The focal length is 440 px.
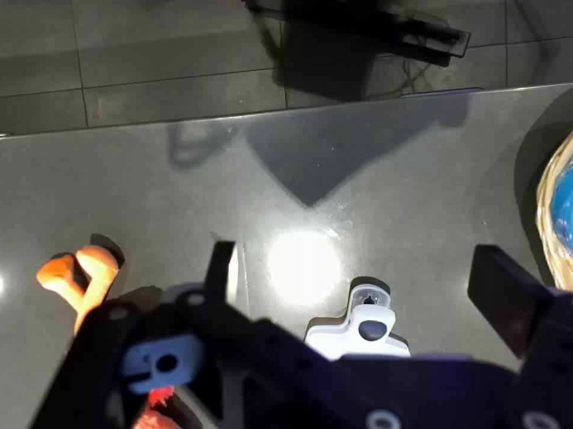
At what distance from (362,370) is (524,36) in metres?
1.36

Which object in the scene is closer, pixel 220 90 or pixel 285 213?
pixel 285 213

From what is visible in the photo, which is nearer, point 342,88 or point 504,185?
point 504,185

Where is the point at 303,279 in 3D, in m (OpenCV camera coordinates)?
(0.015, 0.056, 0.379)

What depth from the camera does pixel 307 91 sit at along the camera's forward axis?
48.73 inches

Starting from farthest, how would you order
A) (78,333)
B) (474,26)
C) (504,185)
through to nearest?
(474,26), (504,185), (78,333)

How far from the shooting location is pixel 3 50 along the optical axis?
4.067 feet

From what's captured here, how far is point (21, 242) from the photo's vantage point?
0.39 meters

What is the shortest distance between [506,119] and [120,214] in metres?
0.33

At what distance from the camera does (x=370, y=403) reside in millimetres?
73

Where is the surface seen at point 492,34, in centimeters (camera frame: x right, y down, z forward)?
(55.2, -48.3, 118.9)

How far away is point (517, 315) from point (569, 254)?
237 millimetres

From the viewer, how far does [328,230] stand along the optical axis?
373mm

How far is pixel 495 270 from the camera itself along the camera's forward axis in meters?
0.15

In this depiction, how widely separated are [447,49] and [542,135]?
37.51 inches

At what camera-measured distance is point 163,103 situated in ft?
4.11

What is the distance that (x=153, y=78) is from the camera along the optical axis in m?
1.24

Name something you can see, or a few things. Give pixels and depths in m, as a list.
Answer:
- wicker basket (546, 232): 0.324 m
- white clip (351, 344): 0.364 m
